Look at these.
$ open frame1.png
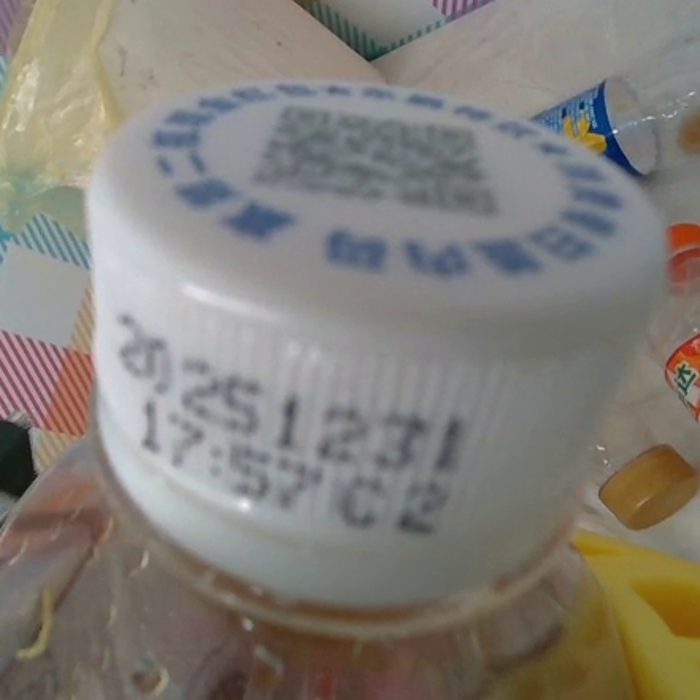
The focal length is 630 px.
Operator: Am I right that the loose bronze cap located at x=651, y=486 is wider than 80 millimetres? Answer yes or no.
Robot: no
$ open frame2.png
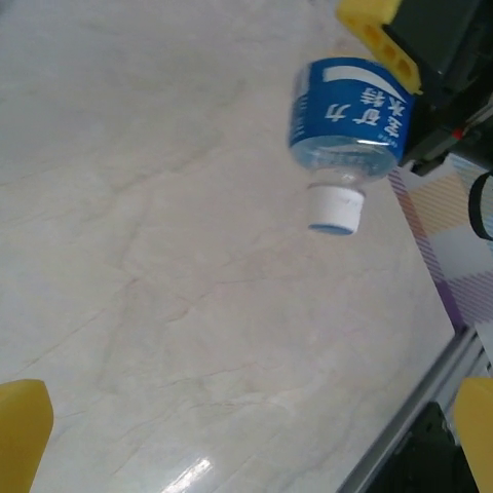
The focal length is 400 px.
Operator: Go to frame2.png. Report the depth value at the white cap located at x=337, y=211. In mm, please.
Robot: 212
